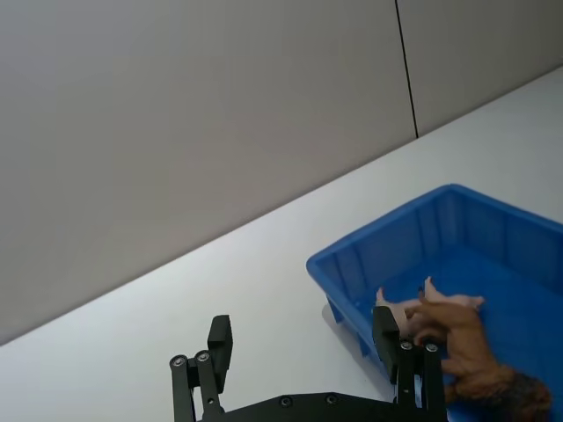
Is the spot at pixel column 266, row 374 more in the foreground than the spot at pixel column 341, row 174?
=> Yes.
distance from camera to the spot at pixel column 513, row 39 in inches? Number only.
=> 25.4
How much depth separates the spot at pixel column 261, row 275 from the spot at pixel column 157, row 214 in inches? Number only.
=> 2.9
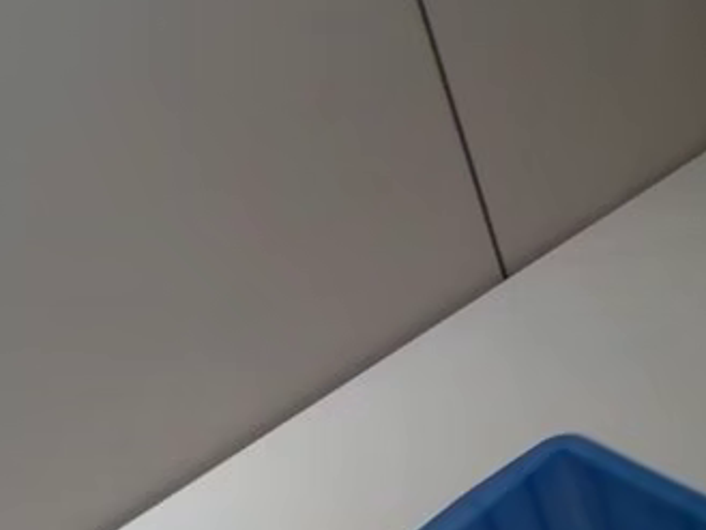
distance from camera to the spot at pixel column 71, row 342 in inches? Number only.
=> 19.5
